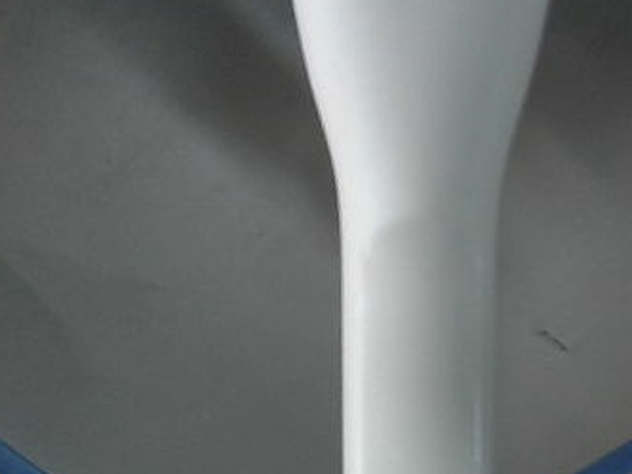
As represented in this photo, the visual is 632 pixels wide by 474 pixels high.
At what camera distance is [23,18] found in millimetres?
188

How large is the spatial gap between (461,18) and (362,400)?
0.198 feet

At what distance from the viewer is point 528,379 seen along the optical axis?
22.4 centimetres

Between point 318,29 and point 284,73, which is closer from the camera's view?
point 318,29

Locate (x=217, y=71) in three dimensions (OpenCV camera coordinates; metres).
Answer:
(-0.021, -0.036, 0.192)

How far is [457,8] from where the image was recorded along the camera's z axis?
126mm

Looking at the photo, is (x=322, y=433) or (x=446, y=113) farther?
(x=322, y=433)

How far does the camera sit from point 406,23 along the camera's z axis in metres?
0.126

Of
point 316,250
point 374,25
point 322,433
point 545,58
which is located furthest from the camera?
point 322,433

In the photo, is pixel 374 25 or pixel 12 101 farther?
pixel 12 101

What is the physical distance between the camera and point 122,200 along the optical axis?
0.207 meters

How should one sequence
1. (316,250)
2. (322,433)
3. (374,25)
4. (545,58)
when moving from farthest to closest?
(322,433)
(316,250)
(545,58)
(374,25)

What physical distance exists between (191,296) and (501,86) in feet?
0.362

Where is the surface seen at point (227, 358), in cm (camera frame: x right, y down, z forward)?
(-2.3, 3.1, 22.6)

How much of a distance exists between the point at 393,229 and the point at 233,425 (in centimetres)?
12.0

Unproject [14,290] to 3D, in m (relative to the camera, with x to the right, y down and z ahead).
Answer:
(-0.074, 0.013, 0.220)

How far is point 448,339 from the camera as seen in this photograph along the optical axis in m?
0.133

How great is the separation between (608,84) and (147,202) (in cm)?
10.7

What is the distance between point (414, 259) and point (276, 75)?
2.95 inches

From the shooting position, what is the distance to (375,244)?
134 mm

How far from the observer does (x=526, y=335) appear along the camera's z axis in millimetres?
218

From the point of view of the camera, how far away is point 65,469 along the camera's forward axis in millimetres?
245

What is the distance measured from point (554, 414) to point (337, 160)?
12.1 cm
